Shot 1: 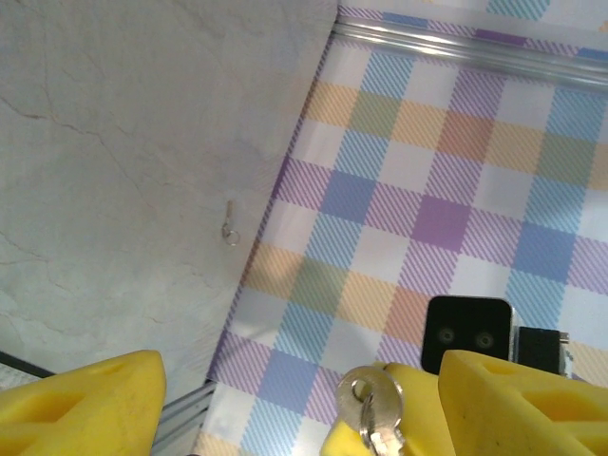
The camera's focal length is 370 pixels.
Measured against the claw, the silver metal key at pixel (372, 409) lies right.
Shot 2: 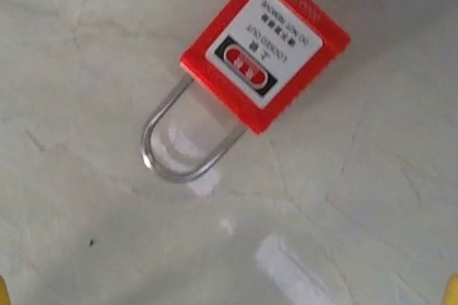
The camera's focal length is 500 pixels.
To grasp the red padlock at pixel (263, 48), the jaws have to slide right.
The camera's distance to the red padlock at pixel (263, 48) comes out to 163mm.
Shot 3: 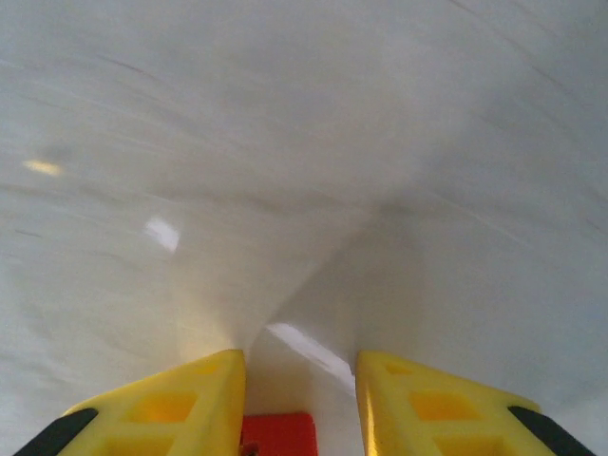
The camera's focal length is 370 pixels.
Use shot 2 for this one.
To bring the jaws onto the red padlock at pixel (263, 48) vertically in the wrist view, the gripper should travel 20mm up.
